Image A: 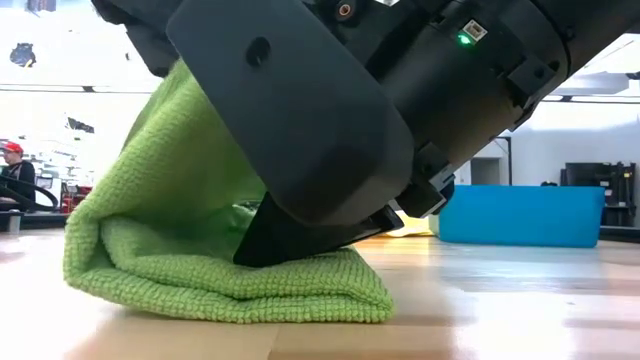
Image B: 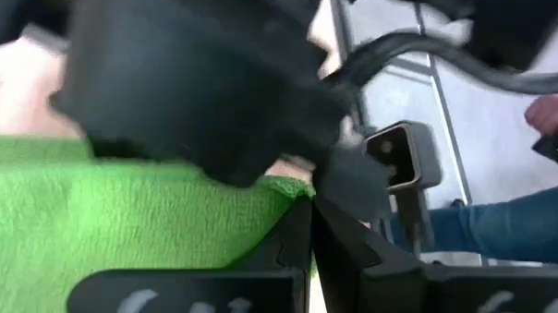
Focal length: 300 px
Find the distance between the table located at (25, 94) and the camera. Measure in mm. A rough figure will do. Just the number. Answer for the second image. 156
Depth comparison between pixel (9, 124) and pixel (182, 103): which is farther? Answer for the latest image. pixel (9, 124)
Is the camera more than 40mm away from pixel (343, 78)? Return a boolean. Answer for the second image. true
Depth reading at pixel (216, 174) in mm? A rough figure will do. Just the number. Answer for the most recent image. 74
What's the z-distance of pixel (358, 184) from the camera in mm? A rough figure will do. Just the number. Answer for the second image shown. 131
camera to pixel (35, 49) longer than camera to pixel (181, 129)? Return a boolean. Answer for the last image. true
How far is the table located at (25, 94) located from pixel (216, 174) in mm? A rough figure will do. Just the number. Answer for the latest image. 148
